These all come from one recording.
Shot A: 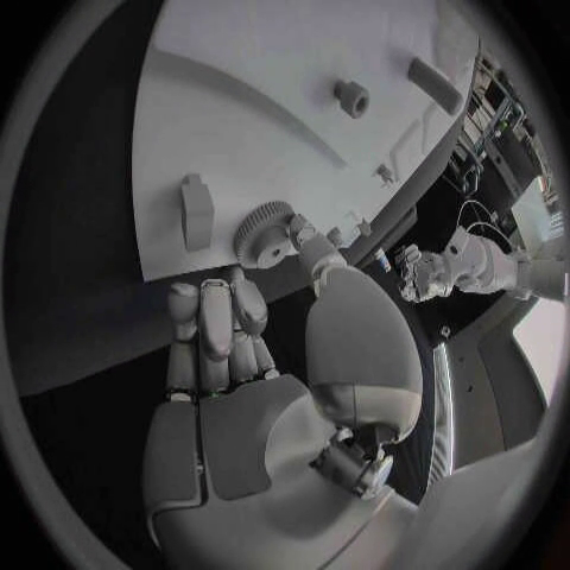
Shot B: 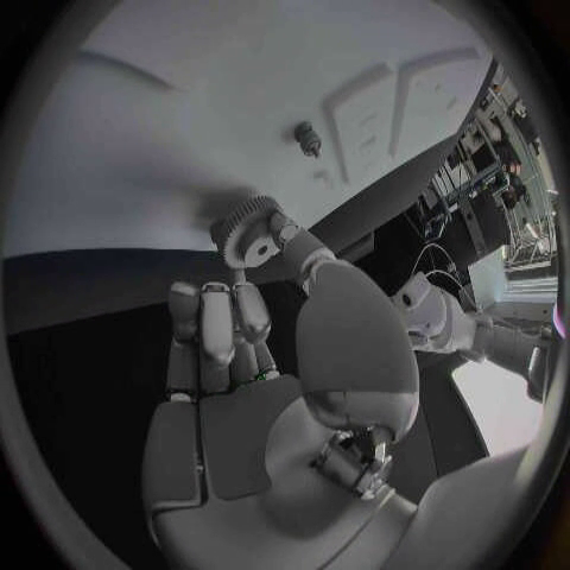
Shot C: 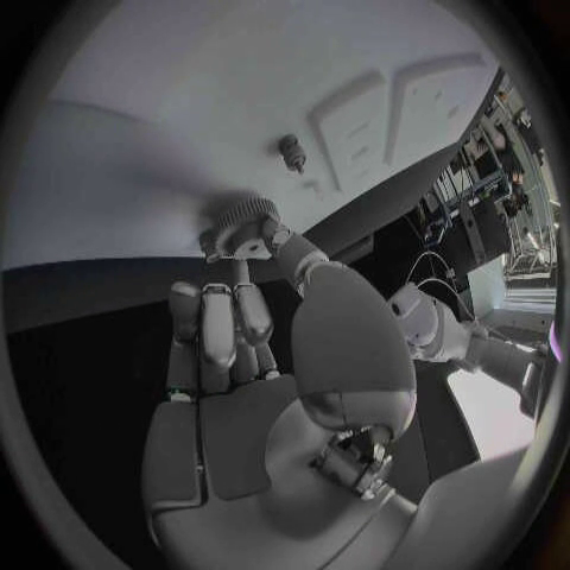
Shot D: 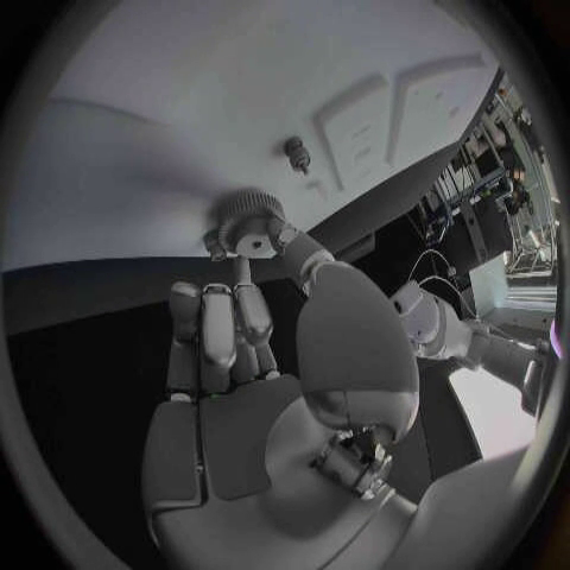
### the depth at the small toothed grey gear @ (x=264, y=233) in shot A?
0.116 meters

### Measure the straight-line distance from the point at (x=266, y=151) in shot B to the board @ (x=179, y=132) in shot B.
0.057 meters

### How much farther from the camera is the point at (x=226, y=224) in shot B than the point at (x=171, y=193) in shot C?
0.035 meters

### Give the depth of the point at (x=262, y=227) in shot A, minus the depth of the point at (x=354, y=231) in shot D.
-0.325 meters

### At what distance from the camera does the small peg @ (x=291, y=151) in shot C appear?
0.084 meters

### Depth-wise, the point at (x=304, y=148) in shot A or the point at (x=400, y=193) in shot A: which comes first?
the point at (x=304, y=148) in shot A

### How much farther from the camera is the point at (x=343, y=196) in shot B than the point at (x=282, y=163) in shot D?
0.103 meters

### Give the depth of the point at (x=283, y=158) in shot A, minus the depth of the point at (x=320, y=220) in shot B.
-0.176 meters

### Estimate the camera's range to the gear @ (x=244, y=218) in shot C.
0.113 meters

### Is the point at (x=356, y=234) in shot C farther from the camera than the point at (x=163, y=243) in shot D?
yep

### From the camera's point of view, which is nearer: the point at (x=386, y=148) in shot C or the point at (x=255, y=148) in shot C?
the point at (x=255, y=148) in shot C

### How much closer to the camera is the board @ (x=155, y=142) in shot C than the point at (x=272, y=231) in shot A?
0.068 meters

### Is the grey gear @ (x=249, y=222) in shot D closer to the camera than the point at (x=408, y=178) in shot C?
yep

